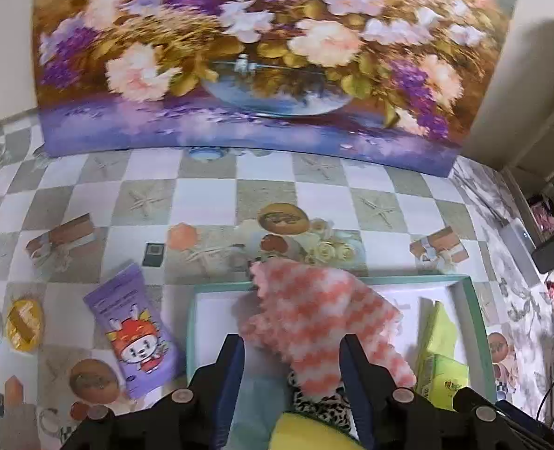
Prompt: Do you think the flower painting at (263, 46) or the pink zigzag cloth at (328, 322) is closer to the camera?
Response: The pink zigzag cloth is in front.

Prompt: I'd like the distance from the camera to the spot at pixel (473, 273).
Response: Somewhere near 0.309 m.

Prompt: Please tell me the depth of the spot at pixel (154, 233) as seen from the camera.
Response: Maybe 0.265 m.

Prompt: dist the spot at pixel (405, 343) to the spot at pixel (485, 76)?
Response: 0.369 m or so.

